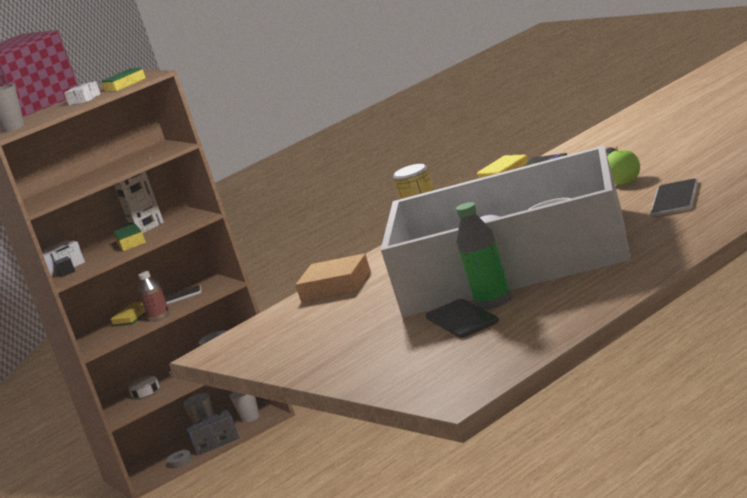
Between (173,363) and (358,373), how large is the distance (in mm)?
433

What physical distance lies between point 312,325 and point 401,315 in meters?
0.17

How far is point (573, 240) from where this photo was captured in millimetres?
2551

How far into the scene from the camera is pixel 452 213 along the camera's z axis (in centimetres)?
281.5

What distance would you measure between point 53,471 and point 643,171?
2.57 meters

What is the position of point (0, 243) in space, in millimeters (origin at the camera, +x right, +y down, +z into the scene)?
(-1407, -19, 6068)

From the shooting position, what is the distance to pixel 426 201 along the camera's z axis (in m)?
2.81

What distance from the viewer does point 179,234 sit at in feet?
14.77

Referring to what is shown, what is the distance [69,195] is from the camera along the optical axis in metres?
4.37

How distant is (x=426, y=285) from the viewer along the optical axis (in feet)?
8.52

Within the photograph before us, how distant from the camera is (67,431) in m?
5.20

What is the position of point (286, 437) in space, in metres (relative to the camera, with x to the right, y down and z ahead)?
(-0.249, 0.541, 4.616)

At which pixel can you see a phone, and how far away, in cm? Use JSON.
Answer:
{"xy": [461, 317], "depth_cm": 251.2}

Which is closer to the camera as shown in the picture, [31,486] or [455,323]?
[455,323]

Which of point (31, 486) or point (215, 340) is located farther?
point (31, 486)

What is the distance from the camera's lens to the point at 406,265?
8.495 ft

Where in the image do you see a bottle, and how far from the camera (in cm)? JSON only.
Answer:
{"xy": [481, 259], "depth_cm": 250.8}

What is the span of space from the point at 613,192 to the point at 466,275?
0.27 metres

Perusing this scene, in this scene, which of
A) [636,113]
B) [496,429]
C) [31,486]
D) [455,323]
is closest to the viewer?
[455,323]
